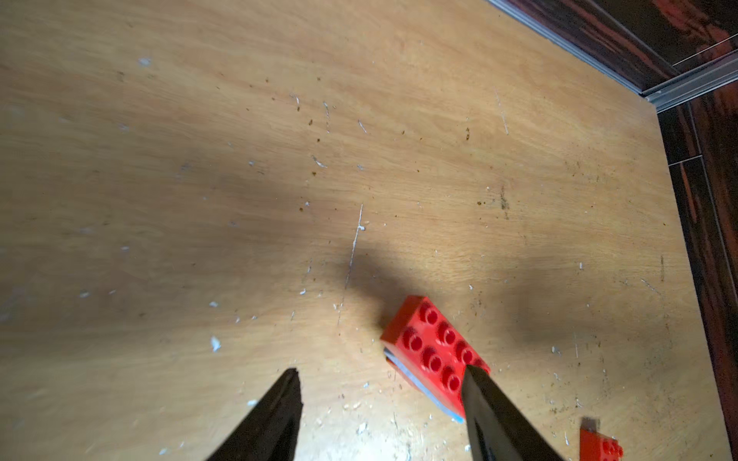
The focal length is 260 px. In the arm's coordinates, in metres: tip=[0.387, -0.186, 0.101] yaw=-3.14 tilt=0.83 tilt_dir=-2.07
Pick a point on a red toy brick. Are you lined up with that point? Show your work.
Red toy brick: at (600, 444)
Going straight down, the gripper lands at: (315, 344)
Error right in the image ≈ 0.286 m
Error up in the image ≈ -0.104 m
Image right, in the arm's axes = (cos(yaw), sin(yaw)) = (cos(-3.14), sin(-3.14)) = (-1.000, -0.002)
Image up, in the arm's axes = (-sin(yaw), cos(yaw)) = (0.002, -1.000)
Move = error right * image right + error up * image up = 0.286 * (-1.000, -0.002) + (-0.104) * (0.002, -1.000) = (-0.286, 0.103) m
New position = tip + move = (0.387, -0.186) + (-0.286, 0.103) = (0.101, -0.083) m
Distance to move = sqrt((-0.286)^2 + 0.103^2) = 0.304 m
Lined up (within 0.02 m)? 0.304 >= 0.02, so no
